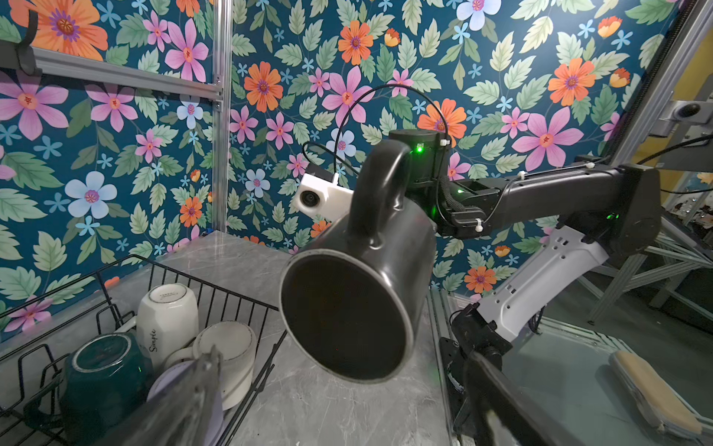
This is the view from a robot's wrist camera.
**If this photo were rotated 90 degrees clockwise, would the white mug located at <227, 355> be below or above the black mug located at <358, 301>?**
above

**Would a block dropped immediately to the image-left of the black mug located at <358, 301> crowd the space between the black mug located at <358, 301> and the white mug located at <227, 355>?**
yes

